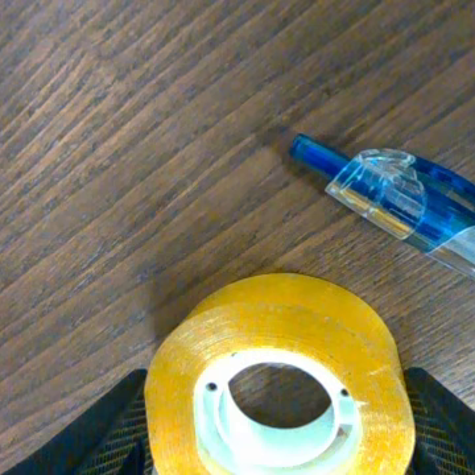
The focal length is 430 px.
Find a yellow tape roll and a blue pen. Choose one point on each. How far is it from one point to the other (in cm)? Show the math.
Yellow tape roll: pixel (286, 318), depth ≈ 7.9 cm
Blue pen: pixel (397, 189), depth ≈ 8.2 cm
Difference in the image plane ≈ 3.2 cm
Depth difference = 8.2 − 7.9 = 0.3 cm
Total distance = √(difference in the image plane² + depth difference²) = √(3.2² + 0.3²) = 3.2 cm
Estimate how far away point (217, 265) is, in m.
0.100
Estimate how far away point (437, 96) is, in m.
0.085
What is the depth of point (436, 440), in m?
0.074
